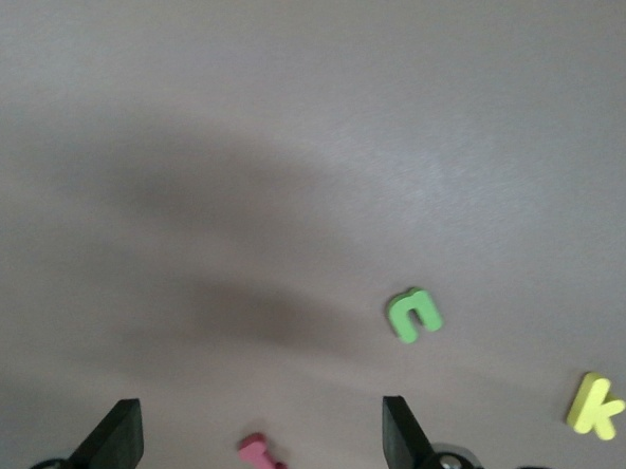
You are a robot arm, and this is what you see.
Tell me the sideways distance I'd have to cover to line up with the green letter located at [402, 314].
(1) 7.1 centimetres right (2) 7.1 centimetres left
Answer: (1) 7.1 centimetres right
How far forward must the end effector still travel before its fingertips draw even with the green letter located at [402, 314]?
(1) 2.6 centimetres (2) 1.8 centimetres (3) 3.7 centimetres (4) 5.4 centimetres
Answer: (4) 5.4 centimetres
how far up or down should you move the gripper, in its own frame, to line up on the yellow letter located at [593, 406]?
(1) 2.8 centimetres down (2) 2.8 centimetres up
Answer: (1) 2.8 centimetres down
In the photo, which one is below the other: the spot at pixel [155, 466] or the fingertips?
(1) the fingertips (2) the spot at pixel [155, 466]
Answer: (2) the spot at pixel [155, 466]
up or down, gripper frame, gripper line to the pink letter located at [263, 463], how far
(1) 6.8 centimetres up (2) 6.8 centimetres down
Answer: (2) 6.8 centimetres down
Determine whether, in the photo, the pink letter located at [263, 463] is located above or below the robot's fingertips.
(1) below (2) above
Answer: (1) below
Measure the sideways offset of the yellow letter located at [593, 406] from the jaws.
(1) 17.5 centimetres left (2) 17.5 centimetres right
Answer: (2) 17.5 centimetres right
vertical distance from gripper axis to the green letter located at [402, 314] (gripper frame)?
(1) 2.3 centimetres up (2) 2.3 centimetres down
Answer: (1) 2.3 centimetres up
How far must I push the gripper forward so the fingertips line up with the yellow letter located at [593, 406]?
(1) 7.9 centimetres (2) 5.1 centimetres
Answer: (2) 5.1 centimetres
